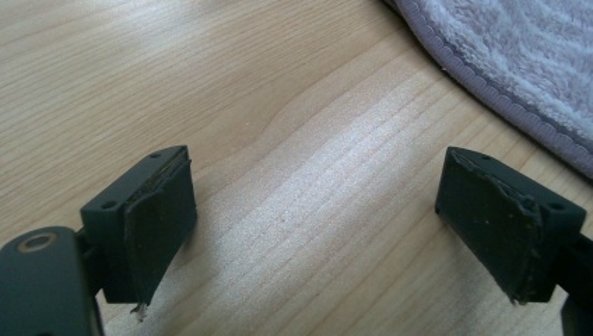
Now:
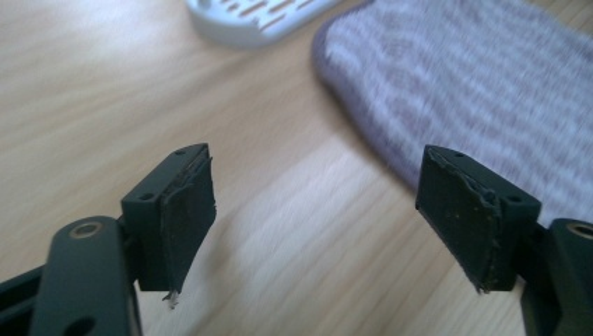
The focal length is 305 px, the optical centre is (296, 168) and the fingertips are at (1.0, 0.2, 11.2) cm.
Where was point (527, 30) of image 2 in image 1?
out of view
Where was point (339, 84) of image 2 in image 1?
out of view
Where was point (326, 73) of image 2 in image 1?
out of view
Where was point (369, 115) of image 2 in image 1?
[424, 15]
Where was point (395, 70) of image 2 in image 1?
out of view
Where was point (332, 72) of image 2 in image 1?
out of view
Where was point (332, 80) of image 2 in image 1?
out of view
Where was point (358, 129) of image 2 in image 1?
[412, 31]
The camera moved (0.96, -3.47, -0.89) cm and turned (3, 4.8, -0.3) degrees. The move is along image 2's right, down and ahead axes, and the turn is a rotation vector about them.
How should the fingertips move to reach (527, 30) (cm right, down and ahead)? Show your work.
Same point in image 1: out of view, so can't triangulate
Estimated depth ≈ 19.9 cm
Right of the camera ≈ 15.3 cm
Down from the camera ≈ -9.1 cm
Offset = (right, down, depth) − fingertips = (15.3, -9.1, 19.9) − (1.0, 0.2, 11.2) = (14.3, -9.3, 8.7) cm
If I closed now, would that point be between the fingertips? no
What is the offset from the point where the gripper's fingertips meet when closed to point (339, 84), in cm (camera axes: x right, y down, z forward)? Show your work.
Same point in image 1: out of view, so can't triangulate
Estimated depth ≈ 15.6 cm
Right of the camera = (x − centre x) × depth / focal length = (339 − 296) × 15.6 / 305 = 2.2 cm
Down from the camera = (y − centre y) × depth / focal length = (84 − 168) × 15.6 / 305 = -4.3 cm
Offset = (right, down, depth) − fingertips = (2.2, -4.3, 15.6) − (1.0, 0.2, 11.2) = (1.2, -4.5, 4.4) cm
If I closed now, would that point be between the fingertips? no
